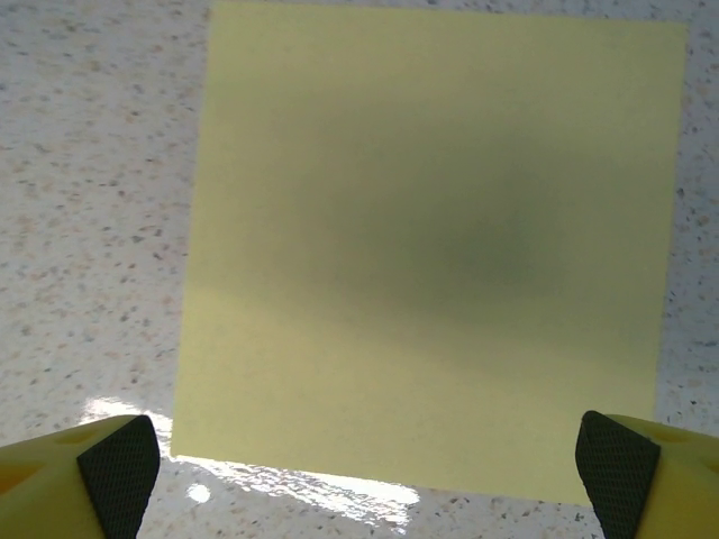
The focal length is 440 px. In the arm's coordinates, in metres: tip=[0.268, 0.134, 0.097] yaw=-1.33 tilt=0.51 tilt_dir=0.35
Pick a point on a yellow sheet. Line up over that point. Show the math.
Yellow sheet: at (433, 208)
Spot straight below the gripper: (380, 367)
Offset right in the picture: about 0.023 m
Offset up in the picture: about 0.065 m
Picture right, in the arm's axes = (cos(yaw), sin(yaw)) = (cos(-1.33), sin(-1.33)) = (0.238, -0.971)
Picture up, in the arm's axes = (-sin(yaw), cos(yaw)) = (0.971, 0.238)
Move = offset right * picture right + offset up * picture up = 0.023 * (0.238, -0.971) + 0.065 * (0.971, 0.238) = (0.069, -0.007) m
Target = tip + move = (0.268, 0.134) + (0.069, -0.007) = (0.337, 0.127) m
Distance to move = sqrt(0.069^2 + (-0.007)^2) = 0.069 m
Already lined up (within 0.02 m)? 0.069 >= 0.02, so no
